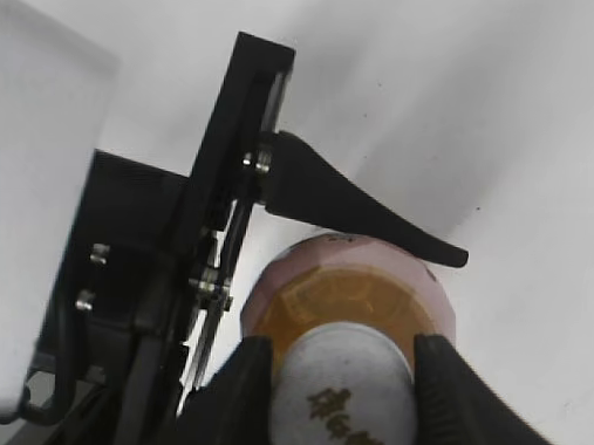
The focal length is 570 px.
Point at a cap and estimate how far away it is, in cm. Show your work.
Location: (343, 422)
Endpoints: (272, 408), (415, 408)
Span in pixels = 415 - 272 = 143 px
Physical span: about 2.7 cm
Distance from the camera = focal length * physical span / span in pixels = 570 * 2.7 / 143 = 10.8 cm
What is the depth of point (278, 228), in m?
0.312
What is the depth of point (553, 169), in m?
0.308
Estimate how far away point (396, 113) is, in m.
0.300
